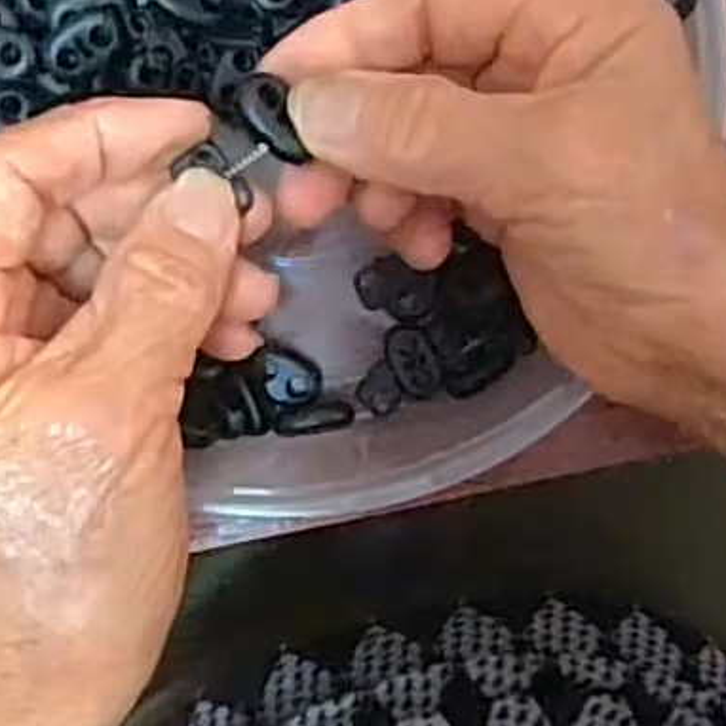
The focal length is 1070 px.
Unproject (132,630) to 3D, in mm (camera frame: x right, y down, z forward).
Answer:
(-42, 49, 209)

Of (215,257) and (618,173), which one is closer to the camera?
(618,173)

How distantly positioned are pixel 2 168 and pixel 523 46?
10.5 centimetres

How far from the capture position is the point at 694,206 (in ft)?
0.653

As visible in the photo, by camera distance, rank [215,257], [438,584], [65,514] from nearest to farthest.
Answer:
1. [65,514]
2. [215,257]
3. [438,584]

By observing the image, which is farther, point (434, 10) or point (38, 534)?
point (434, 10)

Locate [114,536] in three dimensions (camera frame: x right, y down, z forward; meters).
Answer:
(-0.044, 0.030, 0.199)

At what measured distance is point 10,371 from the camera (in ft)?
0.646

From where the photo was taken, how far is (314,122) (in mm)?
223

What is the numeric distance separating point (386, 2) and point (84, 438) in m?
0.110

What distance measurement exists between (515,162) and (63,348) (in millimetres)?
91

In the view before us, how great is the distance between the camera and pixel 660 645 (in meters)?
0.372

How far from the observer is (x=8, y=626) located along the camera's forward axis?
0.201 m

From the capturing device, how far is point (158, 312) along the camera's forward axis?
0.669ft

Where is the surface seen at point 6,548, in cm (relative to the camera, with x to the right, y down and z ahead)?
(-6.2, 3.1, 19.6)

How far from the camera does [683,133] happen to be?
203 millimetres

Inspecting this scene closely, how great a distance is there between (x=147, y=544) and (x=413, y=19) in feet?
0.392

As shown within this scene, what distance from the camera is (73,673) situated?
0.206 metres

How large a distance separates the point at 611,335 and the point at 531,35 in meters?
0.064

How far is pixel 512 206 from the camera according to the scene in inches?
8.06

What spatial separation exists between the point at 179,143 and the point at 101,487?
0.230 ft

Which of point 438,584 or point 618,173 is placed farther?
point 438,584

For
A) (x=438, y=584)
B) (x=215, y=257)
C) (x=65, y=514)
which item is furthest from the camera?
(x=438, y=584)
